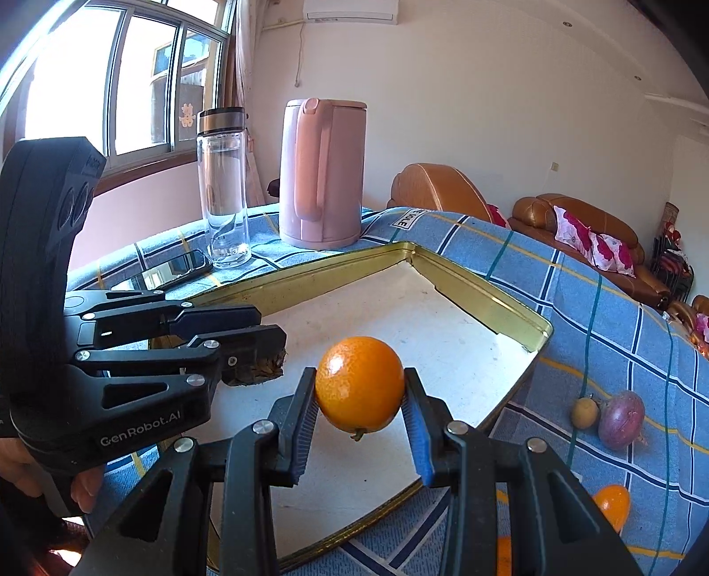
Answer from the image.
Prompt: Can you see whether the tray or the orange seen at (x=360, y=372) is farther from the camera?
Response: the tray

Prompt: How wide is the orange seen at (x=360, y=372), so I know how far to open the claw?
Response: 3.5 centimeters

